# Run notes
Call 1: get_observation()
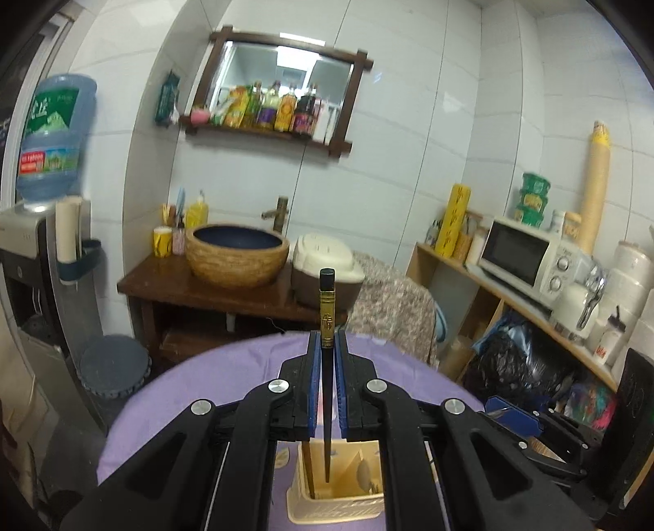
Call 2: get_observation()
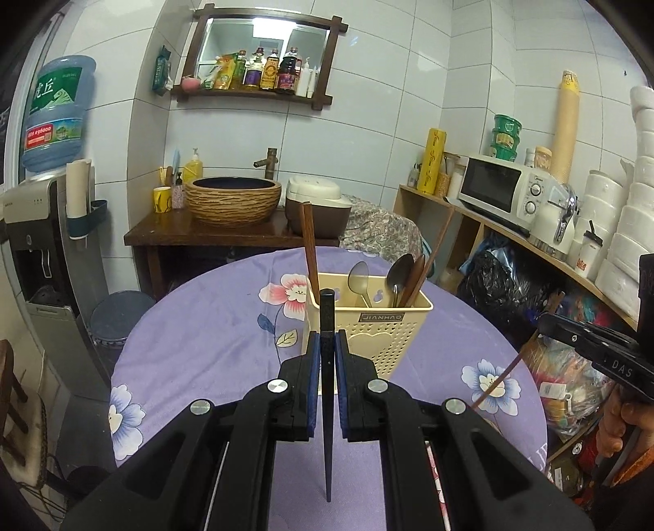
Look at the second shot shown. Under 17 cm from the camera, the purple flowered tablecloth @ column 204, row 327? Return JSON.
{"result": false}
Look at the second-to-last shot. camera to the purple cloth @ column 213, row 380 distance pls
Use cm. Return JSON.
{"result_cm": 41.2}
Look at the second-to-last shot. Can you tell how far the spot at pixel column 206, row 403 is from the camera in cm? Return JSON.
{"result_cm": 6.6}
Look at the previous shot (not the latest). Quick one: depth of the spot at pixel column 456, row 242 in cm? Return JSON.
{"result_cm": 112.1}
